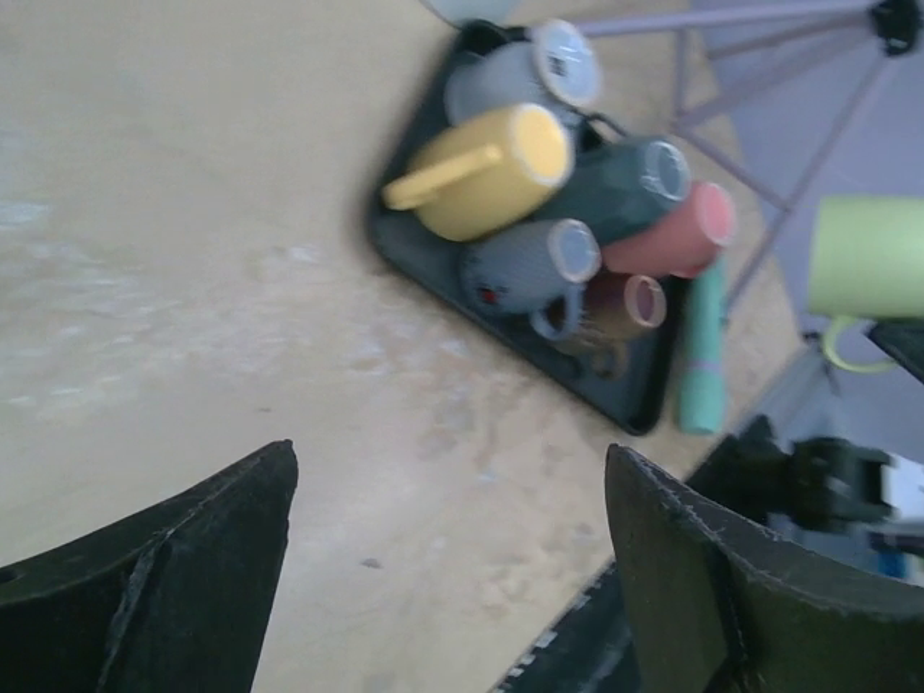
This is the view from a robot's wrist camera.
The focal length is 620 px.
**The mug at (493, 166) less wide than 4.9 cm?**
no

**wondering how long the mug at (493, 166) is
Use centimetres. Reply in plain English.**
The real-world length of the mug at (493, 166) comes to approximately 12.1 cm.

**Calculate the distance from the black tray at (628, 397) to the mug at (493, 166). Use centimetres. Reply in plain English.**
The vector from the black tray at (628, 397) to the mug at (493, 166) has a length of 28.2 cm.

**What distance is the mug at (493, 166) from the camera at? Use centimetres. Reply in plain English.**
Relative to the camera, the mug at (493, 166) sits at a depth of 40.3 cm.

